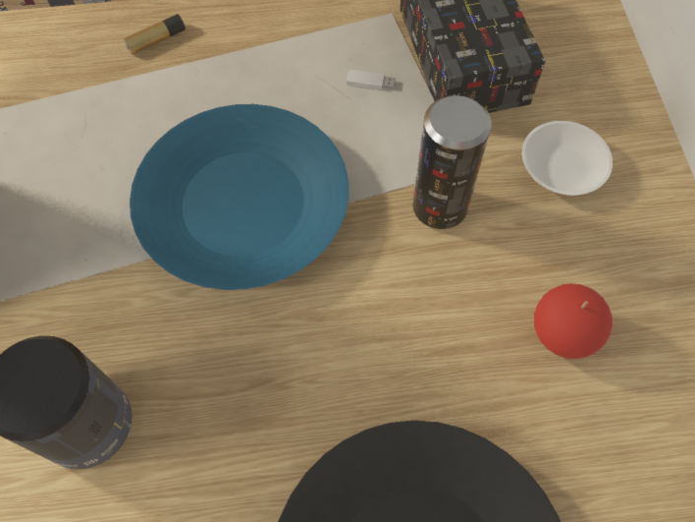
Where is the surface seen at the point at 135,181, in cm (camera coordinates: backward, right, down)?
(-64.4, -19.7, -7.4)

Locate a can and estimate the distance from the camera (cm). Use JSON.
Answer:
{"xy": [450, 160], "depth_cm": 54.5}

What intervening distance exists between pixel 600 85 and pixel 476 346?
328mm

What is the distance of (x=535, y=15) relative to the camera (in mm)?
770

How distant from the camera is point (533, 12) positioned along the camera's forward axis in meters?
0.77

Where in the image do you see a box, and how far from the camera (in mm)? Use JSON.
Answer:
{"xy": [470, 33], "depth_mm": 670}

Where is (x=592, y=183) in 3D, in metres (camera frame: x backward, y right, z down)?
(-0.656, 0.234, -0.074)

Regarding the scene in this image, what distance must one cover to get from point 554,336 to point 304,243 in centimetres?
23.1

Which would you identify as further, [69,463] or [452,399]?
[452,399]

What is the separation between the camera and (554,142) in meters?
0.68

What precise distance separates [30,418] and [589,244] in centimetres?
48.5

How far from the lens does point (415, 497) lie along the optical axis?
53.6 centimetres

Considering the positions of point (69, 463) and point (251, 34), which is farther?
point (251, 34)

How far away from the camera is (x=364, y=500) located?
0.53 meters

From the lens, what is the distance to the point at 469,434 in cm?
53.7

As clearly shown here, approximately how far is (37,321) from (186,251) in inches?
5.58

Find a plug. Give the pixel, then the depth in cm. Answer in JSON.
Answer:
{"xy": [369, 80], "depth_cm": 71.9}

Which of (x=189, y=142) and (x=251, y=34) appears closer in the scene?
(x=189, y=142)

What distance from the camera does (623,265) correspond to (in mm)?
628

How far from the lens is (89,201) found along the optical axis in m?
0.66

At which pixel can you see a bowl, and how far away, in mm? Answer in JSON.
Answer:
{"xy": [566, 157], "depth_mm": 678}
